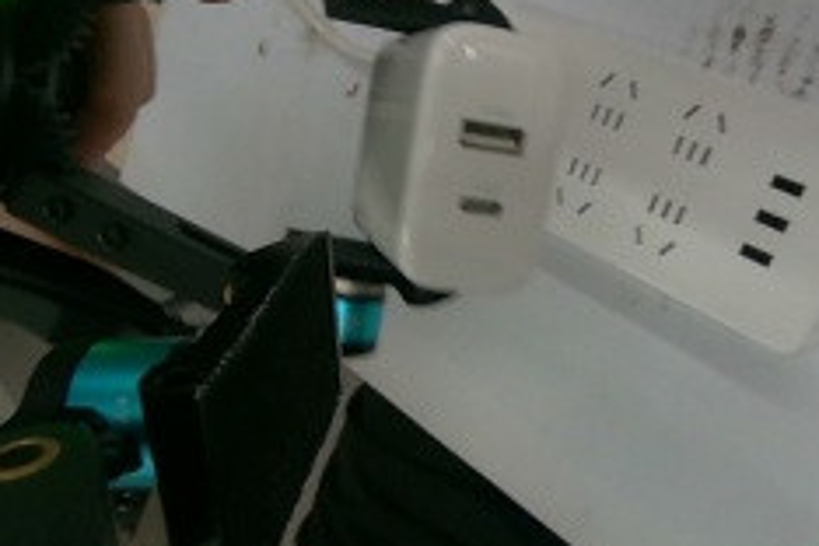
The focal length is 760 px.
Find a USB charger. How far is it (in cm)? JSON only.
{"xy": [467, 110], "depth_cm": 14.4}
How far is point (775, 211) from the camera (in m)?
0.282
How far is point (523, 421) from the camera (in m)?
0.371
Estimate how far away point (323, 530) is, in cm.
46.7
